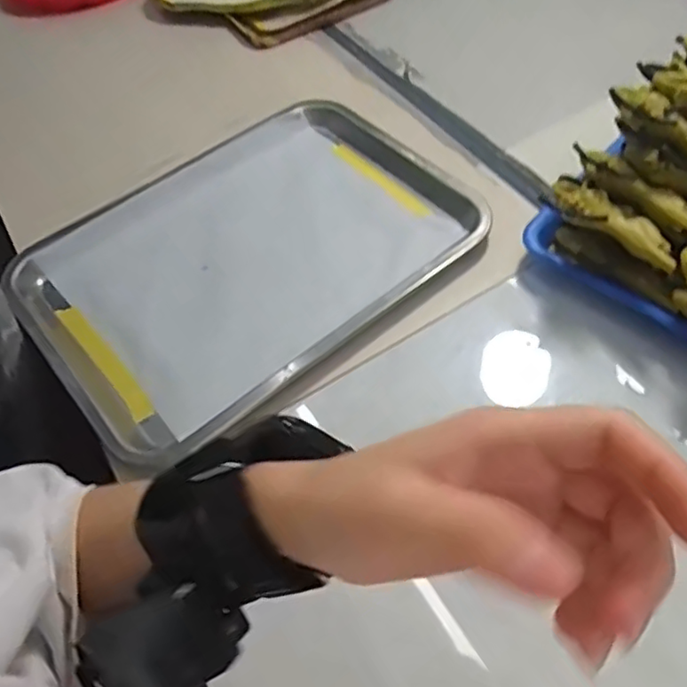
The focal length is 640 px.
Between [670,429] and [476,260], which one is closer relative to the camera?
[670,429]

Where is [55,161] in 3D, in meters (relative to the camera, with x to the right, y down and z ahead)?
(-0.448, -0.286, 1.040)

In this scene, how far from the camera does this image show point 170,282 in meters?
0.535

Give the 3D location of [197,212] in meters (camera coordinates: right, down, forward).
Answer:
(-0.124, -0.112, 0.561)

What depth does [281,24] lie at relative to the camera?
75.6 cm

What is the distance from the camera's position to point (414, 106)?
2.091ft

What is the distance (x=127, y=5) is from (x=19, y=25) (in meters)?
0.134

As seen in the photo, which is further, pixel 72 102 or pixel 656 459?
pixel 72 102

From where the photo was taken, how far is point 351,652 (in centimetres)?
32.1

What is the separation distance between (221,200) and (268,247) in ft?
0.213

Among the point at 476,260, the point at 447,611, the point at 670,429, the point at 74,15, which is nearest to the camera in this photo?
the point at 447,611

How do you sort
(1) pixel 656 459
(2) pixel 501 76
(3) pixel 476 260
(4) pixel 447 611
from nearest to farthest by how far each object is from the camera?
(1) pixel 656 459, (4) pixel 447 611, (3) pixel 476 260, (2) pixel 501 76

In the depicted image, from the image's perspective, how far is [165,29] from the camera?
29.08 inches

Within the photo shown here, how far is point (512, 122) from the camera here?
3.267 ft

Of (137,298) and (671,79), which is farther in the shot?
(137,298)

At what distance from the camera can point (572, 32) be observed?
93.0 centimetres

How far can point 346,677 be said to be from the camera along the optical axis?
0.319 m

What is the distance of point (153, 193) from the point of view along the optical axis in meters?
0.589

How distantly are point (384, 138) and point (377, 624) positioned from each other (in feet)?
1.418

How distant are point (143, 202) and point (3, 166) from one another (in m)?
0.488

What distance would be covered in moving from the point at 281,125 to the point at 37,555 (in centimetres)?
47.5

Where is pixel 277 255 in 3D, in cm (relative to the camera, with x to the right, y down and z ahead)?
(-5.5, -7.5, 54.6)

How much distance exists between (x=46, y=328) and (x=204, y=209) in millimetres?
159
